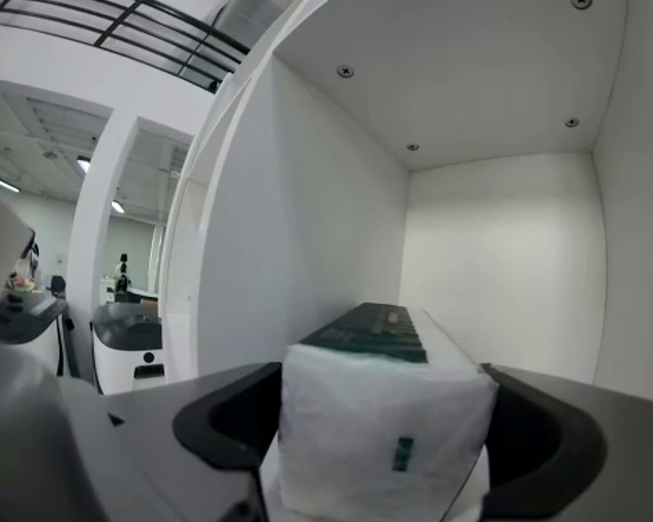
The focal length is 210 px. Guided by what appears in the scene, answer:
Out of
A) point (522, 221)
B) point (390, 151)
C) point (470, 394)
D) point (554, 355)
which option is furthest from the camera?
point (390, 151)

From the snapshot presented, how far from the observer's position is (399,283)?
28.0cm

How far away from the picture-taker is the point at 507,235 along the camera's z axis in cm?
18.1

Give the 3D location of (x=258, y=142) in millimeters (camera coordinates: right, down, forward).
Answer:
(-51, -84, 142)

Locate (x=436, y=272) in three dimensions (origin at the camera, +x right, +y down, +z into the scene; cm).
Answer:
(14.1, 1.5, 24.2)

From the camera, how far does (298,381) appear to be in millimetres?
82

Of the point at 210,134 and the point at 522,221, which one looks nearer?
the point at 522,221

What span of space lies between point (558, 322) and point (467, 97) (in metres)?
0.243

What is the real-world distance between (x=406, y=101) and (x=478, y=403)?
0.236m

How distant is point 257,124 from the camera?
13.9 cm

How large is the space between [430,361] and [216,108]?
0.676 m

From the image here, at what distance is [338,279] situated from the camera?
20.0cm

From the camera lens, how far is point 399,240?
27.7 centimetres

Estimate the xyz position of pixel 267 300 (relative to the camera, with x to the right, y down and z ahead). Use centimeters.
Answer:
(-4.3, 2.8, 15.2)

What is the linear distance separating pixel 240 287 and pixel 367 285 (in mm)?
140

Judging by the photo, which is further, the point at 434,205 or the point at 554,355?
the point at 434,205

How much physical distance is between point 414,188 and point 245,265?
0.258m

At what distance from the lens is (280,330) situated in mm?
159

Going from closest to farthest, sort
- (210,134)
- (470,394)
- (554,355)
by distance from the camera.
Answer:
(470,394), (554,355), (210,134)

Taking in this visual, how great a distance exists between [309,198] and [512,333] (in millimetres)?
252

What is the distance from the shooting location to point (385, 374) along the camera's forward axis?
0.228 feet

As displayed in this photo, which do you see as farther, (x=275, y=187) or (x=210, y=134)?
(x=210, y=134)

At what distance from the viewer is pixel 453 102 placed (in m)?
0.143
